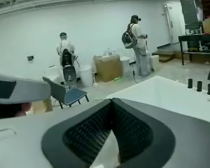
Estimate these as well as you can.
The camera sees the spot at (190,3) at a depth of 2.13 m.
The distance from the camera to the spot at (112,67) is 2.97 m.
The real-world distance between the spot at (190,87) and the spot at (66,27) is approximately 3.38 m.
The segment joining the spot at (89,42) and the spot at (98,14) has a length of 1.01 m.
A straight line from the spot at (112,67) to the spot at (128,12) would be 2.26 m long.
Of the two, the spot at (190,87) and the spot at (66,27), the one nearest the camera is the spot at (190,87).
